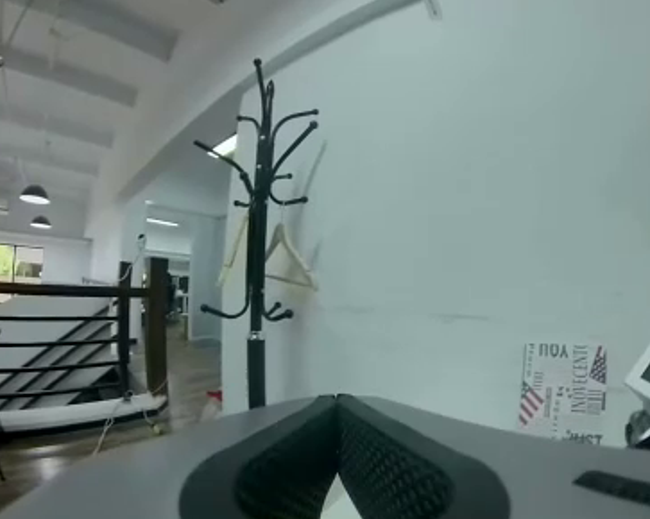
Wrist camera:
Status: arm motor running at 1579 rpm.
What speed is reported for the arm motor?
The arm motor is reported to be running at 1579 rpm.
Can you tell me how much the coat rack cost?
I can't tell its price from the photo.
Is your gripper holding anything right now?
No, I can't see anything held between my gripper's fingers.
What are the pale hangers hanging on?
The black coat stand.
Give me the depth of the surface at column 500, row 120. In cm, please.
56.5 centimetres, roughly.
